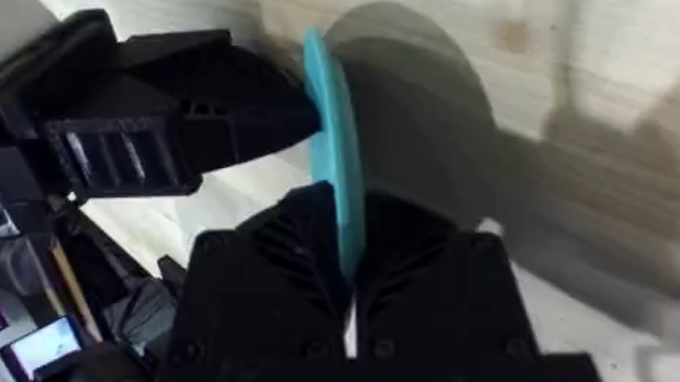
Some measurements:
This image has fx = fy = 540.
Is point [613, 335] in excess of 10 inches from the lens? No.
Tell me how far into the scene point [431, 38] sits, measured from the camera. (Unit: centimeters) 18.4 centimeters.
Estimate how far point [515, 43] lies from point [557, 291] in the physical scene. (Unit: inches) 3.7 inches.
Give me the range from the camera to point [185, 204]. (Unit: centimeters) 43.0 centimeters.
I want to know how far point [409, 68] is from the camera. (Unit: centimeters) 19.8 centimeters.
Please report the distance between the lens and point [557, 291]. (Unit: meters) 0.199 meters.
